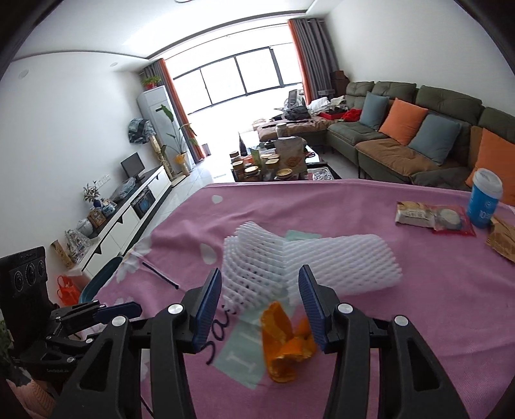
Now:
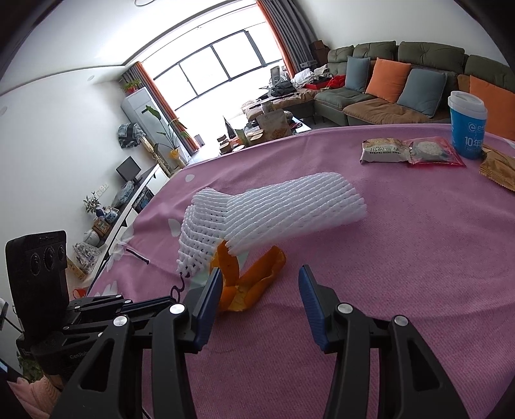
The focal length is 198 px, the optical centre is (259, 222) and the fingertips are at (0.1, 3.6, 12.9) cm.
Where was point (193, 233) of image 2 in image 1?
[241, 270]
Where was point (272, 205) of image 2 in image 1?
[332, 264]
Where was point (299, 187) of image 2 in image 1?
[353, 247]
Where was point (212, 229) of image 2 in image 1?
[264, 270]
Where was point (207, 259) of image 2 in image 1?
[262, 301]
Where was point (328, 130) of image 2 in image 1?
[365, 182]
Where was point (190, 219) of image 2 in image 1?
[233, 252]
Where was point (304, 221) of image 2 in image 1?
[358, 284]
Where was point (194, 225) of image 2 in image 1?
[241, 261]
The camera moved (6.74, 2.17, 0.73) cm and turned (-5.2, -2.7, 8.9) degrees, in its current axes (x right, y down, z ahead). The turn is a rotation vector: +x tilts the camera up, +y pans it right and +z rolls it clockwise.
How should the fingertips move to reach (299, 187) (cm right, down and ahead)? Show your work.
Same point in image 1: (353, 247)
Lens distortion: too large to triangulate
Estimated depth ≈ 16.6 cm
Right of the camera ≈ 3.4 cm
Down from the camera ≈ -3.1 cm
Offset = (right, down, depth) - fingertips = (3.4, -3.1, 16.6) - (0.1, 3.6, 12.9) = (3.3, -6.7, 3.7) cm
If I closed now, would that point be between the fingertips? no
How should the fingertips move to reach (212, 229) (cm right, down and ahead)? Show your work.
Same point in image 1: (264, 270)
Lens distortion: small
With the camera's turn undone = (264, 270) rotated by (5.2, 2.7, -8.9) degrees = (279, 249)
Disparity in x = 279 - 212 = 67 px
Pixels from centre = 279 - 259 = 20 px
Depth = (focal length · move right - pixels from centre · move ahead) / disparity = (198 · 6.74 - 20 · 0.73) / 67 = (1334.52 - 14.6) / 67 = 1319.92 / 67 = 19.7 cm
Right of the camera = (x - centre x) · depth / focal length = (212 - 259) · 19.7 / 198 = -4.7 cm
Down from the camera = (y - centre y) · depth / focal length = (229 - 222) · 19.7 / 198 = 0.7 cm
Offset = (right, down, depth) - fingertips = (-4.7, 0.7, 19.7) - (0.1, 3.6, 12.9) = (-4.8, -2.9, 6.8) cm
If I closed now, would that point be between the fingertips? no
